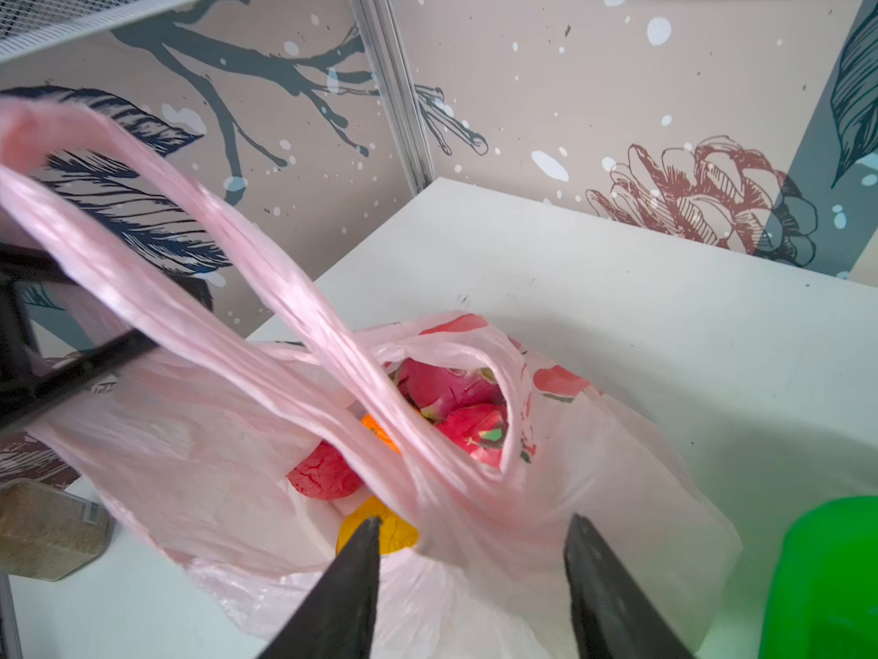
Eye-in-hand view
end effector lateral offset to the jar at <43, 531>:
363mm to the left
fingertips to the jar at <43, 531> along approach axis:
147mm
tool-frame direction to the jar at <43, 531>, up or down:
down
